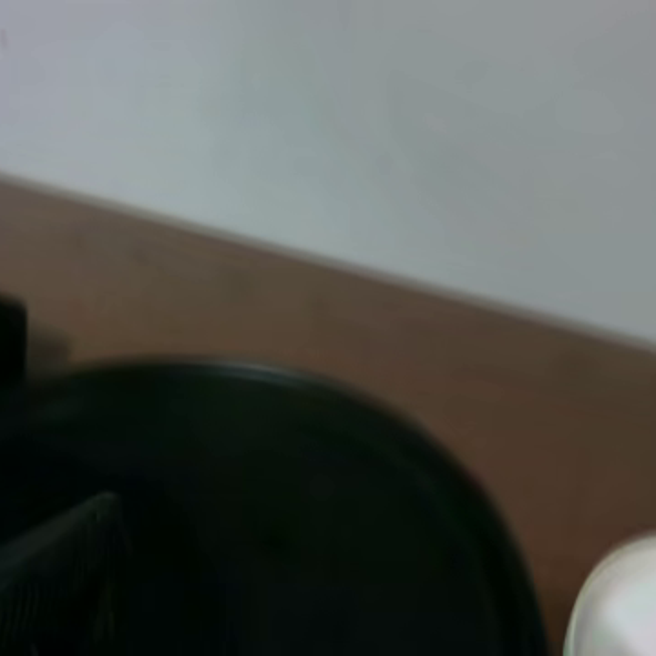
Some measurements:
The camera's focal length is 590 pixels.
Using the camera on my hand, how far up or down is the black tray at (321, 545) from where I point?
Down 17 cm.
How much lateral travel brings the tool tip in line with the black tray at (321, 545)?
Left 5 cm.
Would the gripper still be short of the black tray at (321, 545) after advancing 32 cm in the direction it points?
No.
